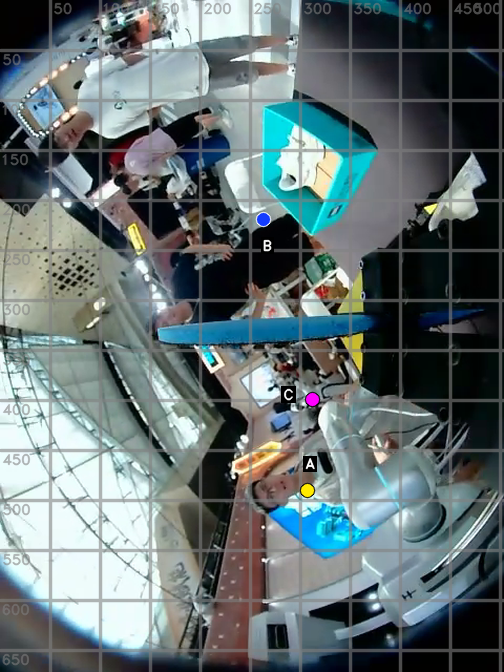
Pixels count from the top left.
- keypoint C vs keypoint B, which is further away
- keypoint B
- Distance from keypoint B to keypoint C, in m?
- about 2.77 metres
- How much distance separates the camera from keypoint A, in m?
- about 0.87 metres
